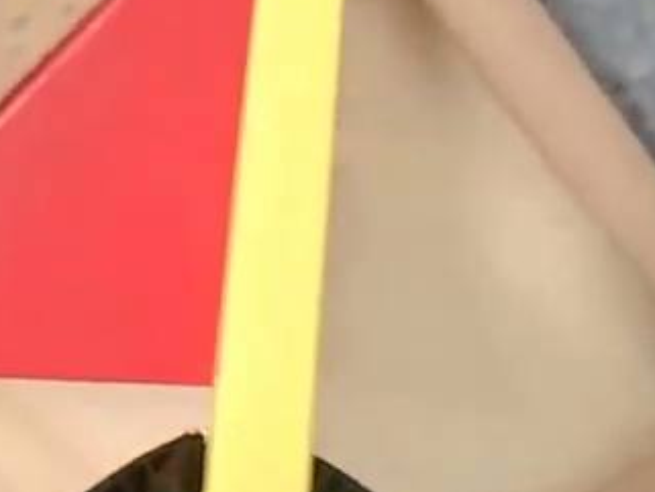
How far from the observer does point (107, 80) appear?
111 millimetres

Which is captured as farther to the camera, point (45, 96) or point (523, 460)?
point (523, 460)

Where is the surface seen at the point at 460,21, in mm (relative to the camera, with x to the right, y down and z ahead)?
(15, -26, 110)

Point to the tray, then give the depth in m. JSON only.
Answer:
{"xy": [586, 197], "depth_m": 0.118}

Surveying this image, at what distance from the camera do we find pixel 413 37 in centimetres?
11.7

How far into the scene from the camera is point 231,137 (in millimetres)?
114

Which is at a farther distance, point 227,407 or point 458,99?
point 458,99

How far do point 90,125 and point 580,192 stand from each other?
61 millimetres

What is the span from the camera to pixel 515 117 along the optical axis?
117 millimetres

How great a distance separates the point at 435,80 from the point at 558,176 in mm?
21

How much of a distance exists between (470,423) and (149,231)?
0.179ft

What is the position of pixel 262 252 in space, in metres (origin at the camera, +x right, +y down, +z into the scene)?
(-0.007, 0.001, 0.097)

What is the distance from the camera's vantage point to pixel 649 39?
122 millimetres

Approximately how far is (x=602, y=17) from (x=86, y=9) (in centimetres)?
6.3

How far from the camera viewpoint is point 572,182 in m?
0.117

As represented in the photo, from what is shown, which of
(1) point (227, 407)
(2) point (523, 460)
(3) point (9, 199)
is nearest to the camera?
(1) point (227, 407)

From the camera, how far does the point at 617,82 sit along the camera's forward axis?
123mm

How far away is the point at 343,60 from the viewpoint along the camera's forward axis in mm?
117
